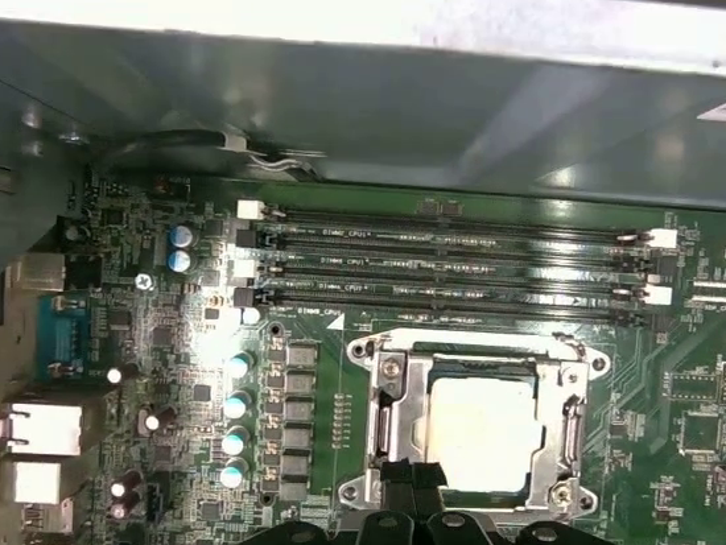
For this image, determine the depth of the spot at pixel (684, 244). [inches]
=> approximately 8.0 in
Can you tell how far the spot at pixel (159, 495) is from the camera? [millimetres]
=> approximately 194 mm
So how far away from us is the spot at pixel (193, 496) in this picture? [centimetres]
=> approximately 20.5 cm
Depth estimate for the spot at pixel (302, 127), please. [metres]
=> approximately 0.139 m
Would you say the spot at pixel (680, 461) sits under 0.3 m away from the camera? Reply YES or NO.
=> YES
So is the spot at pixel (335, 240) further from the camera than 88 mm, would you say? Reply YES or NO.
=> YES
